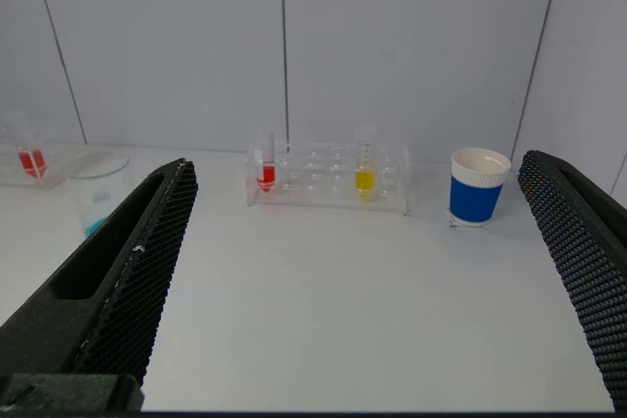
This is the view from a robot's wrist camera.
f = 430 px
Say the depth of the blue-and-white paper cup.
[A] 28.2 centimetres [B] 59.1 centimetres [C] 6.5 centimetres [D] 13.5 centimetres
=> [B] 59.1 centimetres
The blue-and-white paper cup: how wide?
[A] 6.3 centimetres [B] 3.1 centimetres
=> [A] 6.3 centimetres
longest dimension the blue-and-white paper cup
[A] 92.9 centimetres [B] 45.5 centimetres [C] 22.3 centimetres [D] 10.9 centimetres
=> [D] 10.9 centimetres
